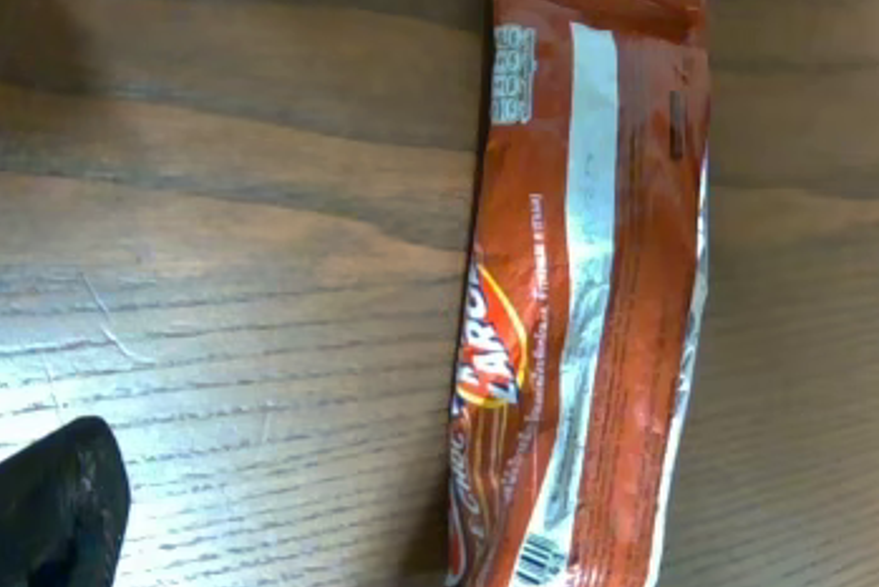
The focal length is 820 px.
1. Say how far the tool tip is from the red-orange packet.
Approx. 6.2 cm.
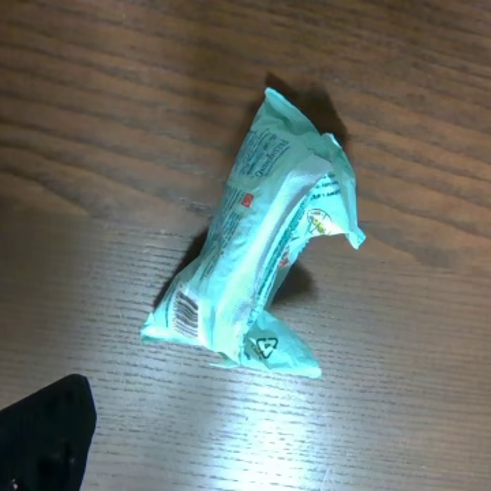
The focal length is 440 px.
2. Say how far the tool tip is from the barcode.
Approx. 9.8 cm.
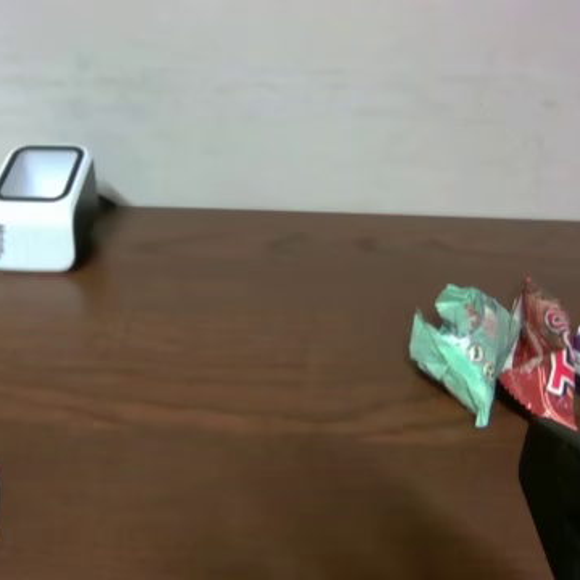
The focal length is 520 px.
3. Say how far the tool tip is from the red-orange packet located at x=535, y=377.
Approx. 28.0 cm.
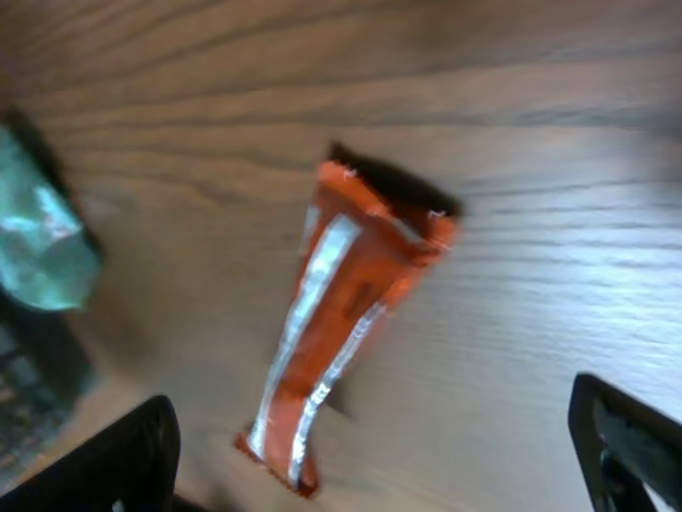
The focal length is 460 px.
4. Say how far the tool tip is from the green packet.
Approx. 28.3 cm.
